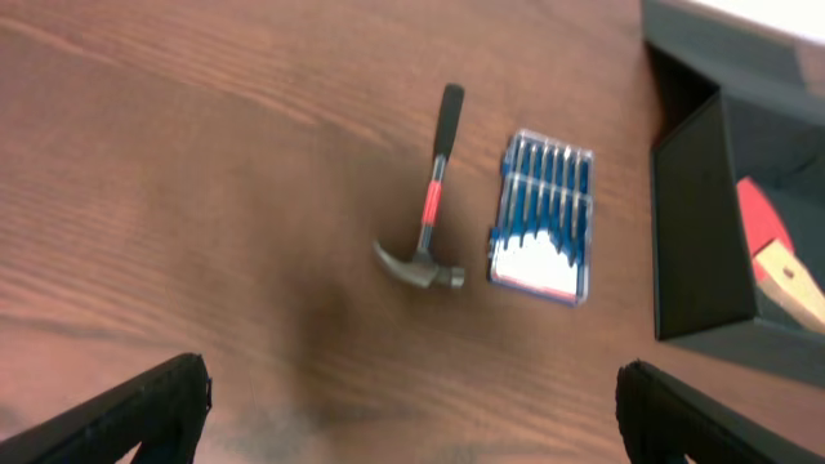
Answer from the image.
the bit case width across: 72 millimeters.
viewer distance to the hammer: 275 millimeters.
